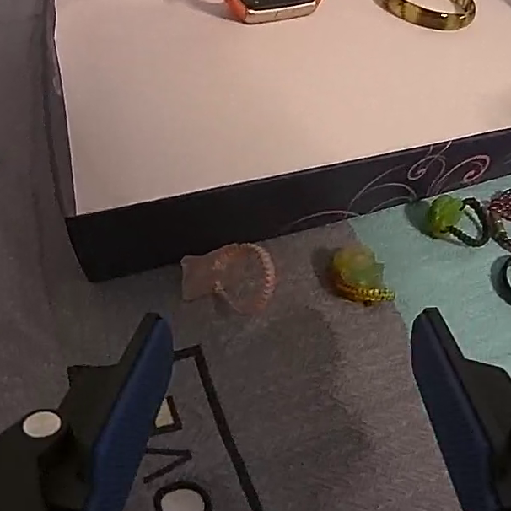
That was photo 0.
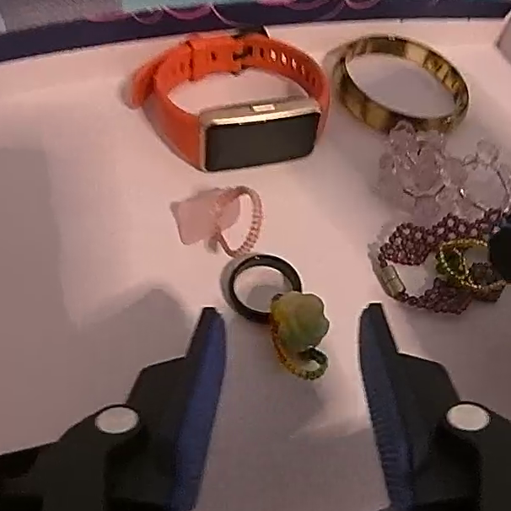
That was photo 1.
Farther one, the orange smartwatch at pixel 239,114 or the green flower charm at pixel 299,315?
the orange smartwatch
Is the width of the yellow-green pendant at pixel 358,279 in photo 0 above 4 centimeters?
no
